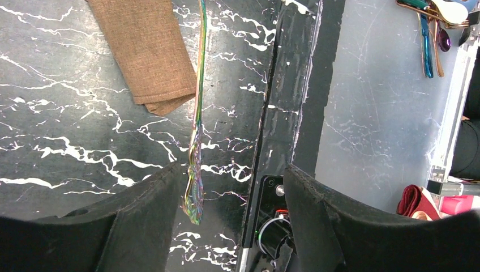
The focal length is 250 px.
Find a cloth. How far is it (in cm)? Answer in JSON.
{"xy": [137, 22], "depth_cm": 27.5}
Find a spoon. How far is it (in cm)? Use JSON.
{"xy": [454, 12], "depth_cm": 52.4}
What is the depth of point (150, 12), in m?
0.28
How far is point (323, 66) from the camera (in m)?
0.43
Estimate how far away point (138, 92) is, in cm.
29.4
